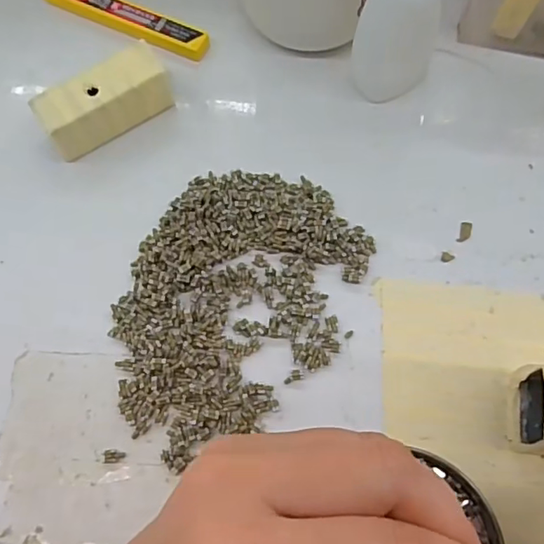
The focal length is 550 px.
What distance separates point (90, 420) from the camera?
23.8 centimetres

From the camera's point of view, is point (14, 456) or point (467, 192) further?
point (467, 192)

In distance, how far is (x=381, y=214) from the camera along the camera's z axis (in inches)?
10.62

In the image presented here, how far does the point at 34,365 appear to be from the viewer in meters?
0.25

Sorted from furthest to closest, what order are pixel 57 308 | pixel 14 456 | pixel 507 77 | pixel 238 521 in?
pixel 507 77 > pixel 57 308 > pixel 14 456 > pixel 238 521

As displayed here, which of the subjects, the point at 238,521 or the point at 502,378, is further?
the point at 502,378

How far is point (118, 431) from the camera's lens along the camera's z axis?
234mm

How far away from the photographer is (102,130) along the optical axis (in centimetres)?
27.7

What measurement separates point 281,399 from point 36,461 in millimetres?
107

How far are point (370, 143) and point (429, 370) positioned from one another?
4.75 inches

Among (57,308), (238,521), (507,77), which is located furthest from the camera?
(507,77)

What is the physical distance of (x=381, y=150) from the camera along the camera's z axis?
283mm

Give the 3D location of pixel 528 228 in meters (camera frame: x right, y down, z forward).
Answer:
(0.125, -0.021, 0.263)

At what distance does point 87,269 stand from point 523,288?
0.21 meters

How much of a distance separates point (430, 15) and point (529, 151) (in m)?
0.09

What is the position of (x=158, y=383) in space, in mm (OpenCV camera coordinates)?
(-49, 48, 238)

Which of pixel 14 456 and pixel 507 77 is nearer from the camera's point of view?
pixel 14 456

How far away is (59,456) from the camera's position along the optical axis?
23.3 cm

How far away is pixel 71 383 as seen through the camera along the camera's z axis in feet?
0.80

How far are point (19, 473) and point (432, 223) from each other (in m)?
0.22

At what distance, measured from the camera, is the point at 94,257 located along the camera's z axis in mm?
266

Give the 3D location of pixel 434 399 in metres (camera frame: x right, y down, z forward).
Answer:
(0.071, 0.055, 0.236)

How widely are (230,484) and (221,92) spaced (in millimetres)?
227
